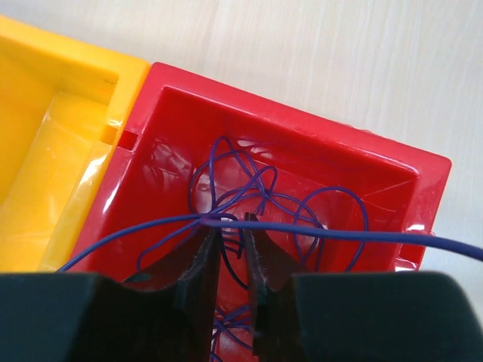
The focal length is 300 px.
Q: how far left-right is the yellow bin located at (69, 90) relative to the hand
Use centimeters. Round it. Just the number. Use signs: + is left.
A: 11
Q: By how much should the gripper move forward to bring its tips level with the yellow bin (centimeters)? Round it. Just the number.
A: 10
